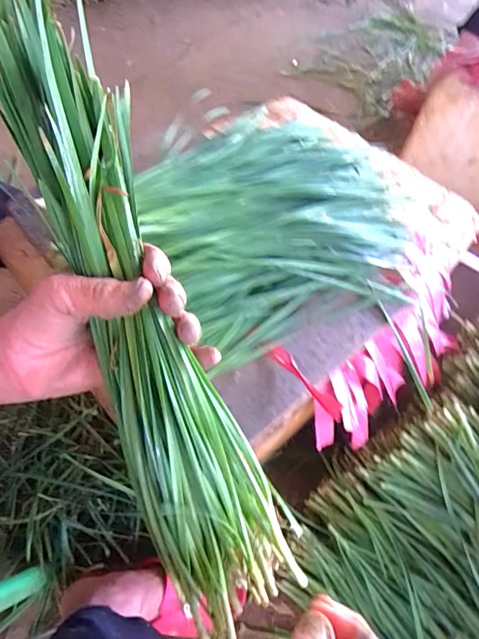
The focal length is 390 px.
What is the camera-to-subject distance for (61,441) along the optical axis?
622 mm

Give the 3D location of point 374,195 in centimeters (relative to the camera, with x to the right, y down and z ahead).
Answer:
(16.9, -15.4, 50.3)

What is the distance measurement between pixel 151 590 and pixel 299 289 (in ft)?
1.36

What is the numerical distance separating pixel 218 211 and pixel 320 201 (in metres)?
0.12

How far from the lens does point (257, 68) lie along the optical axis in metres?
1.35

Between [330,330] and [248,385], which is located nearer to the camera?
[248,385]

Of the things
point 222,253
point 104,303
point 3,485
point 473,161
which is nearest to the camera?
point 104,303

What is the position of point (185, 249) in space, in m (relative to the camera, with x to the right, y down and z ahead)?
(-0.052, -0.066, 0.380)

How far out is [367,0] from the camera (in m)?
1.74

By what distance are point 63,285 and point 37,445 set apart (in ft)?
1.67

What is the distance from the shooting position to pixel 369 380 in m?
0.45

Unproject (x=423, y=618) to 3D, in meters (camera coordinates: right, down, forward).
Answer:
(0.230, 0.374, 0.472)

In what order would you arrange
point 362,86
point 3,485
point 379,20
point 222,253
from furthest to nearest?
point 379,20
point 362,86
point 3,485
point 222,253

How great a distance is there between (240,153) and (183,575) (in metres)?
0.43

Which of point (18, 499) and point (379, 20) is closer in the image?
point (18, 499)

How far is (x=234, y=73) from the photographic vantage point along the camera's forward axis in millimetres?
1379

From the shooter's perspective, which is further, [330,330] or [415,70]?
[415,70]

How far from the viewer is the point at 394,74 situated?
1426mm

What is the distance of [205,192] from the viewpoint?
1.346 ft

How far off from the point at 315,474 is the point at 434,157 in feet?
2.22

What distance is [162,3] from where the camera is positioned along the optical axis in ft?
5.55

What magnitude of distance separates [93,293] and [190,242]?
0.572 feet

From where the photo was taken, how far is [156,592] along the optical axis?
0.48 metres
